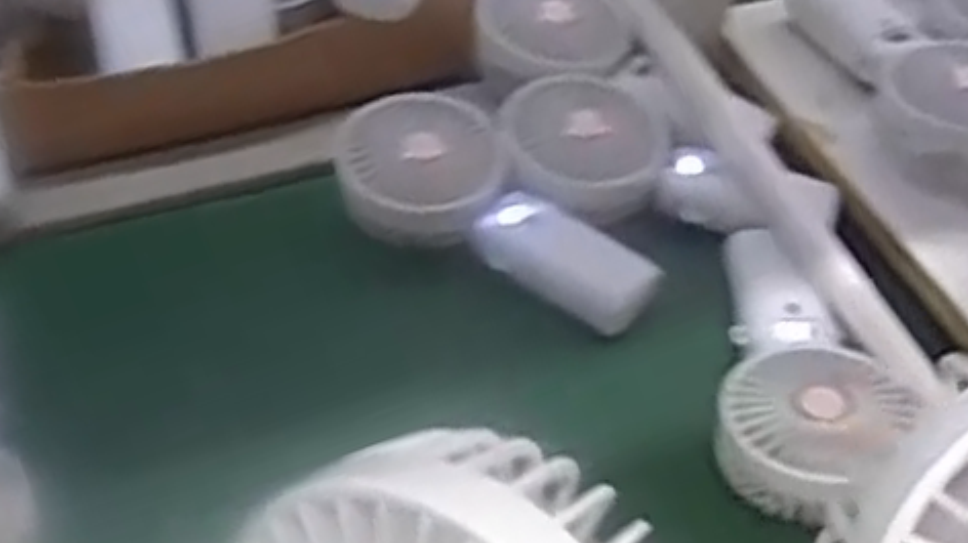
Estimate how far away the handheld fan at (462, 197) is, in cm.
71.4
